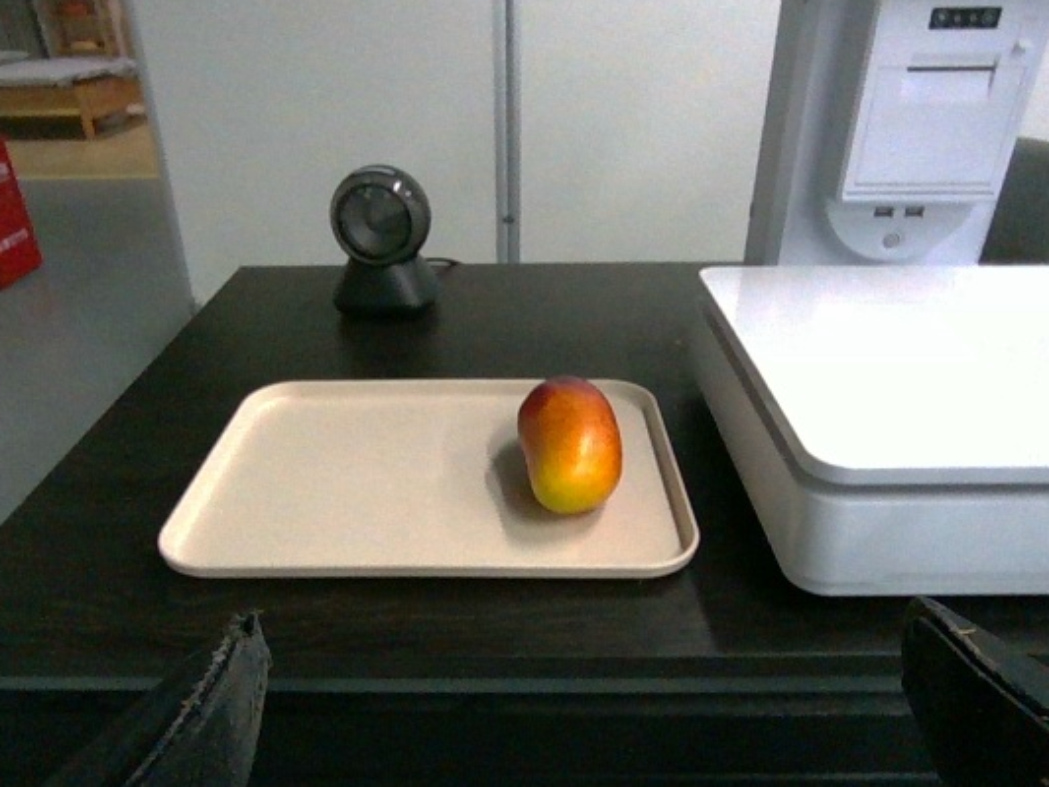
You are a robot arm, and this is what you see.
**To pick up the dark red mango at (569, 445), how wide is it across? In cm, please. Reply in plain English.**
Maybe 5.8cm.

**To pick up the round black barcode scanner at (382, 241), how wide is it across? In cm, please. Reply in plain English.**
Maybe 8.1cm.

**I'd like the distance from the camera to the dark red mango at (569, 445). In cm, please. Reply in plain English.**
Close to 45.1cm.

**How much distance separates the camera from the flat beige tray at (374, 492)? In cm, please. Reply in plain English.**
I'd estimate 49.3cm.

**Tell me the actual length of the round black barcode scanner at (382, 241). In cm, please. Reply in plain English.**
13.3cm, roughly.

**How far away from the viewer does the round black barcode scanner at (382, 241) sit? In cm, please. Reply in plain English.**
I'd say 72.5cm.

